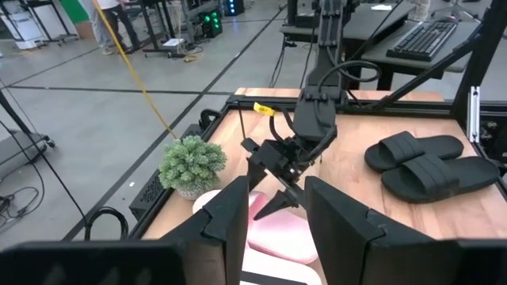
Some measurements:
When handing tools across in bottom-to-top image order, which of the black slide located at column 430, row 179 or the pink slide located at column 282, row 228 passes over first?
Answer: the pink slide
Sorting the image centre and the black slide located at column 430, row 179 by x descending, which comes first, the object or the centre?
Answer: the object
If the black slide located at column 430, row 179 were slid straight up to the top edge of the photo, would it still be in the right half?
Answer: yes
